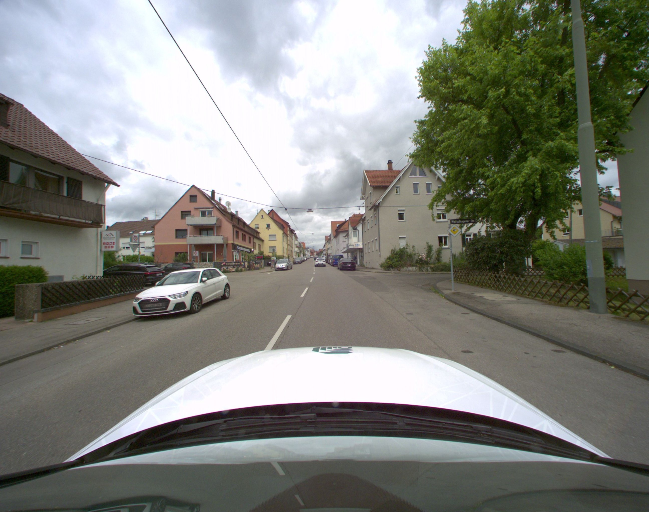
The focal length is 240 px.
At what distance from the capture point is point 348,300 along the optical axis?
850 cm

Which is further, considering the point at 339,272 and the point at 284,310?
the point at 339,272

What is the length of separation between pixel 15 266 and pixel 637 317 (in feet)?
64.7

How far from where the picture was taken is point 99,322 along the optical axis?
717 centimetres

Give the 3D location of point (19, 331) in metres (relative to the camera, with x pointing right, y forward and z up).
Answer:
(-8.23, 6.45, -2.02)

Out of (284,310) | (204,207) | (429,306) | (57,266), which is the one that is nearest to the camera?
(284,310)

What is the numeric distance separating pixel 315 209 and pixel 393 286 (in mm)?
9933

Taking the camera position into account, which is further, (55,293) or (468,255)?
(468,255)

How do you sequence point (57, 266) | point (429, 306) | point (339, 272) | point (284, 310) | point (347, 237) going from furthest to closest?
point (347, 237)
point (339, 272)
point (57, 266)
point (429, 306)
point (284, 310)

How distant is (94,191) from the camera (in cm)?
1294

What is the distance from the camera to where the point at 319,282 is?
14556mm

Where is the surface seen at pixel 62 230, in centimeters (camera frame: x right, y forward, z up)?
(-1248, 1136, 111)

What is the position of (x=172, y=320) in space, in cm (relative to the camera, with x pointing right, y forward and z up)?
(-454, 702, -189)

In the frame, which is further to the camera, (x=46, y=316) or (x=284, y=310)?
(x=46, y=316)

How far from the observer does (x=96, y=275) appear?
12903 mm

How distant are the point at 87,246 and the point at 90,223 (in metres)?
1.20

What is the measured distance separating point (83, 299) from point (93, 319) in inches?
71.8

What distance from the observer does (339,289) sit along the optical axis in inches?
443

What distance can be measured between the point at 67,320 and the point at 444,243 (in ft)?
93.3

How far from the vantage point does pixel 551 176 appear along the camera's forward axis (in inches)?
316

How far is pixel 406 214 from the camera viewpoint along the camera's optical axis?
1047 inches

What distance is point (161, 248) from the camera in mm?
36200

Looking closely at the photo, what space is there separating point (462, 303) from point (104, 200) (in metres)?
18.3
